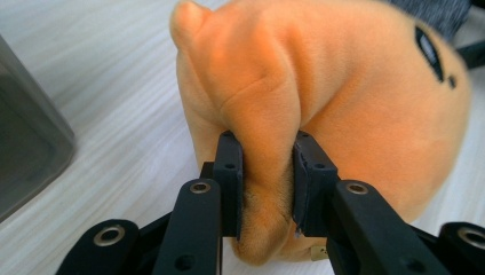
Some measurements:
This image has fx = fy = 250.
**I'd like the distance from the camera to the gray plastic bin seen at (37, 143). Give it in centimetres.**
13.6 cm.

